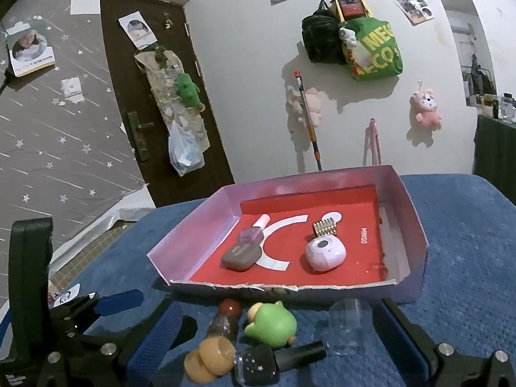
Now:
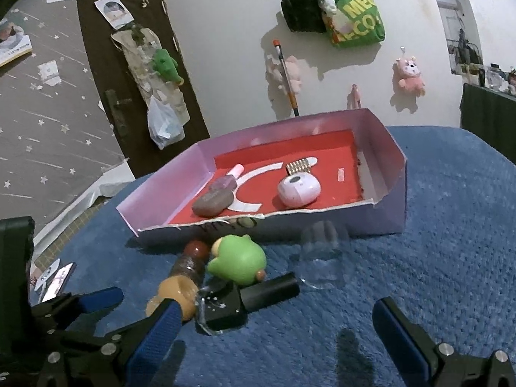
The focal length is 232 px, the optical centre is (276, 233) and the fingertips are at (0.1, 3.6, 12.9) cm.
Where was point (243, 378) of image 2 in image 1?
out of view
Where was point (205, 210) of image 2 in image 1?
[235, 264]
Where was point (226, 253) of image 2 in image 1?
[263, 321]
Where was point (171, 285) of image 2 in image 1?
[211, 345]
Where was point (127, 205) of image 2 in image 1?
[157, 251]
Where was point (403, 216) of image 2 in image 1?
[419, 288]
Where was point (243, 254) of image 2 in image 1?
[278, 323]
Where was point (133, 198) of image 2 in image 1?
[163, 244]
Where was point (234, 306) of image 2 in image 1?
[271, 369]
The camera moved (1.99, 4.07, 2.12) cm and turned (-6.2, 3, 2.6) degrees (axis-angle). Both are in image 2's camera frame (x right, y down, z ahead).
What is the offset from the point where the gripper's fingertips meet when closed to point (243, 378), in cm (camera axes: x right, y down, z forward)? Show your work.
Same point in image 1: out of view, so can't triangulate
Depth by eye ≈ 12.5 cm
Right of the camera ≈ -2.1 cm
Down from the camera ≈ 9.1 cm
Offset = (right, down, depth) − fingertips = (-2.1, 9.1, 12.5) − (0.1, 3.6, 12.9) = (-2.2, 5.5, -0.4) cm
Would the fingertips close on that exact spot? no
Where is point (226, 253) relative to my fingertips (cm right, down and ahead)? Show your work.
Same point in image 1: (263, 321)
Lens distortion: too large to triangulate
Depth by eye ≈ 17.6 cm
Right of the camera = (x − centre x) × depth ÷ focal length = (226 − 276) × 17.6 ÷ 232 = -3.8 cm
Down from the camera = (y − centre y) × depth ÷ focal length = (253 − 233) × 17.6 ÷ 232 = 1.5 cm
Offset = (right, down, depth) − fingertips = (-3.8, 1.5, 17.6) − (0.1, 3.6, 12.9) = (-3.9, -2.1, 4.7) cm
Would the fingertips close on that exact spot? no
